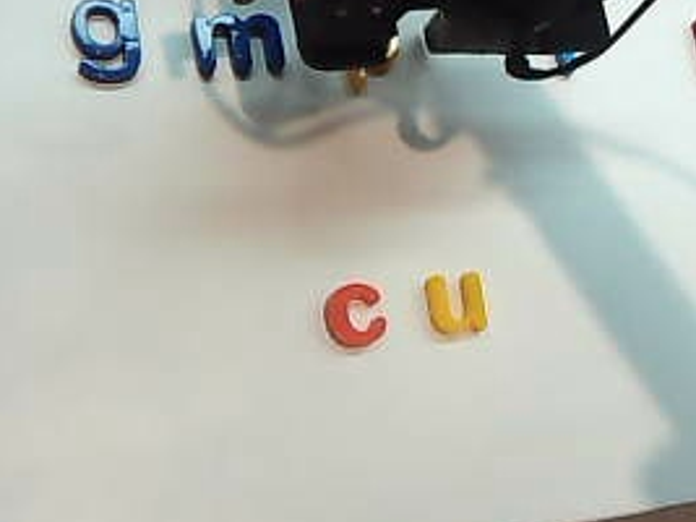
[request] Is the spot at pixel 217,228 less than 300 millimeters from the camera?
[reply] no
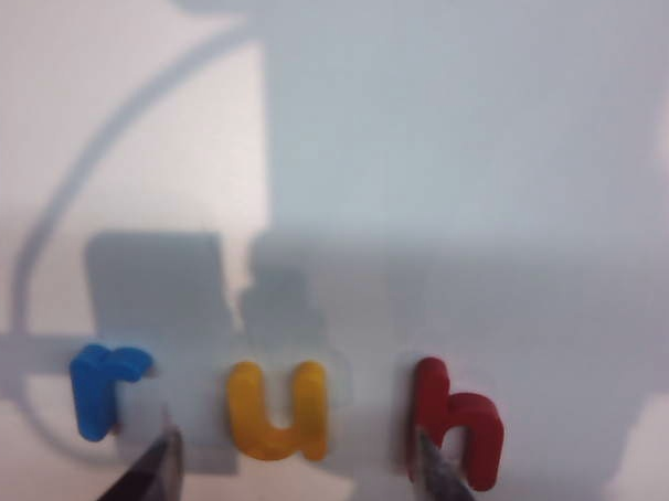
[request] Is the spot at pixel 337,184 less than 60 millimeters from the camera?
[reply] no
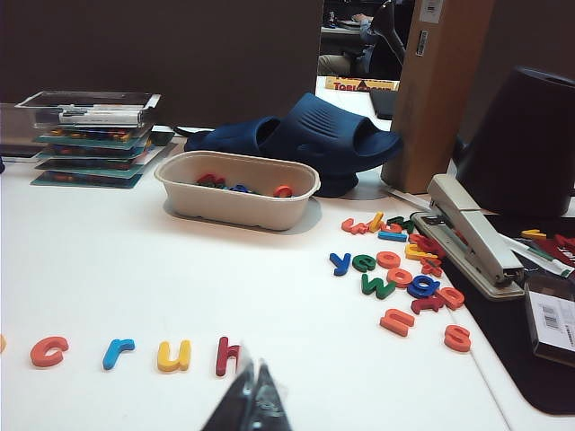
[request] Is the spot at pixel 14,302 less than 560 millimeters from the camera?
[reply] yes
